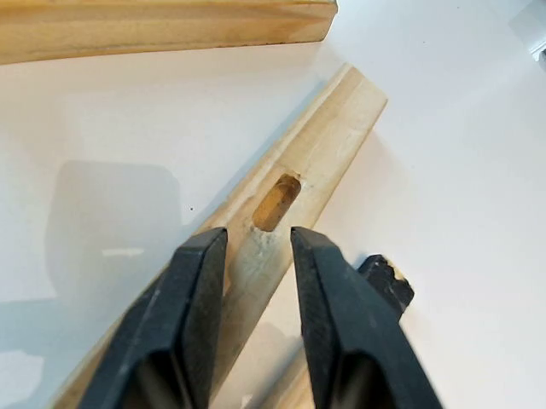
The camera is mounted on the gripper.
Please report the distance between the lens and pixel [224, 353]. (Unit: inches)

~3.6 inches.

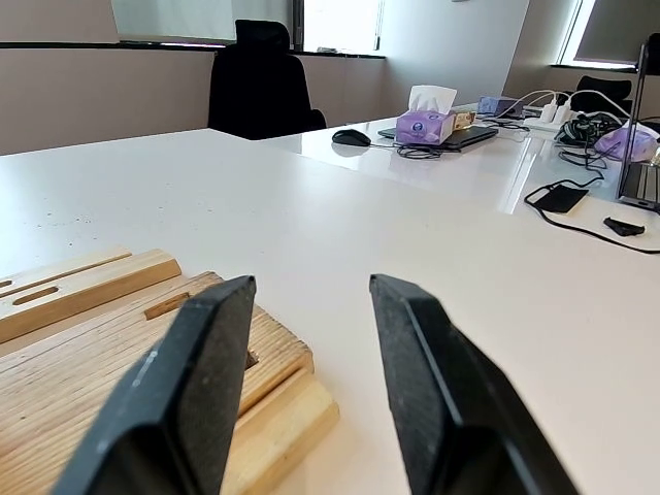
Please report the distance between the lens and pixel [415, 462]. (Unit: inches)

~2.7 inches.

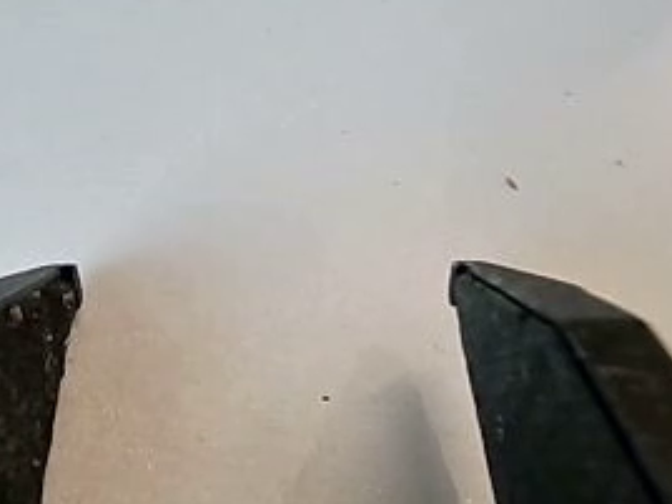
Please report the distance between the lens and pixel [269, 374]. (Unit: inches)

~4.3 inches.

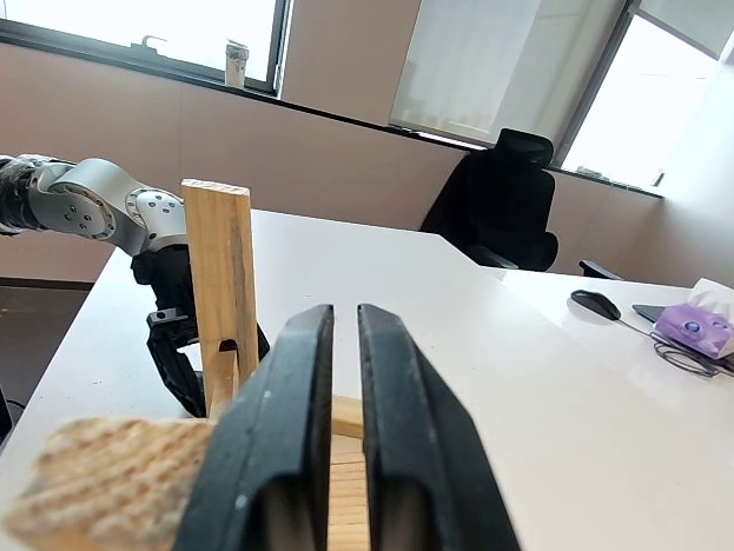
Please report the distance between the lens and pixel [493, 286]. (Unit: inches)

~26.9 inches.

